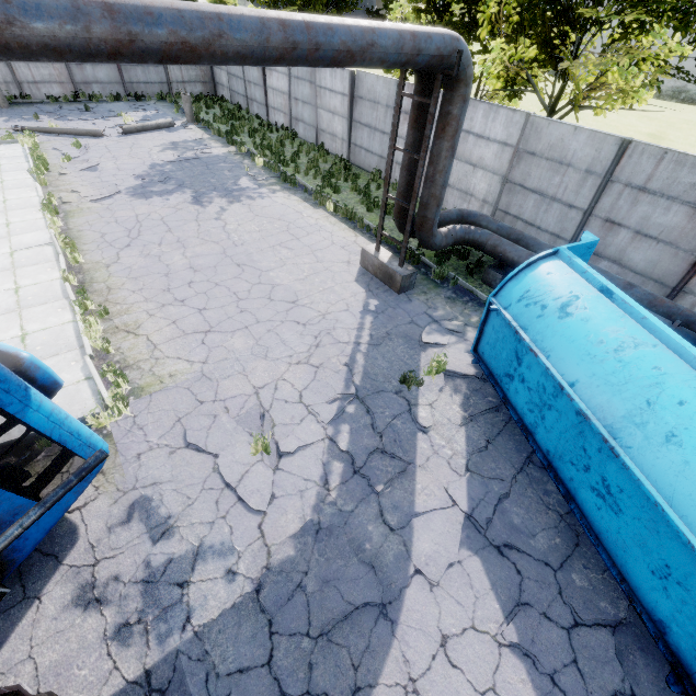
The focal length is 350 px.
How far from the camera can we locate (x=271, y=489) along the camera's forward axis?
17.8ft

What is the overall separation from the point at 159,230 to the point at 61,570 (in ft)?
31.6

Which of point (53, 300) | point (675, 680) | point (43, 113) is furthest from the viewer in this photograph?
point (43, 113)

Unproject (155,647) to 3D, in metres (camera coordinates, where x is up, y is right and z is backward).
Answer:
(-3.43, -2.21, -4.03)

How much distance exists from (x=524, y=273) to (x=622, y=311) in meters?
1.54

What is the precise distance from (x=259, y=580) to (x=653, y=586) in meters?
4.64

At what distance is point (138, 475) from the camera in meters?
5.45

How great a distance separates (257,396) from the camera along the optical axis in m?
6.73

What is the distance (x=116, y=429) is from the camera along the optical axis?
600 centimetres

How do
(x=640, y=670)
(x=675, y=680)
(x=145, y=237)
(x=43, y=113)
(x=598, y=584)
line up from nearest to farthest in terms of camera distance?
(x=675, y=680), (x=640, y=670), (x=598, y=584), (x=145, y=237), (x=43, y=113)

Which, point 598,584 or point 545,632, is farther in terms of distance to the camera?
point 598,584

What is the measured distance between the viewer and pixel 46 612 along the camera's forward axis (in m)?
4.19

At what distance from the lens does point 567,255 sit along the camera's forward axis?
586 cm

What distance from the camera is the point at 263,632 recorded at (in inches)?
165

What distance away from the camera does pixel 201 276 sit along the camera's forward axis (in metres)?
9.48

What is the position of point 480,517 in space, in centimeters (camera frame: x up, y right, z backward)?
(-256, 200, -528)

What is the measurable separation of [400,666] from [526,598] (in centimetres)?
189

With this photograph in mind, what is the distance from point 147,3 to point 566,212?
11.1 metres

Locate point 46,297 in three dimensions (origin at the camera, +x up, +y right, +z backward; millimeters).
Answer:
(1199, -7170, -8353)

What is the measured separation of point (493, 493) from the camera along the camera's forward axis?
5605mm

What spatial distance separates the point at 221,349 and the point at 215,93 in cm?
2889

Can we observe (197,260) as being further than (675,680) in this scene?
Yes

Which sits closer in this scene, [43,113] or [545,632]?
[545,632]
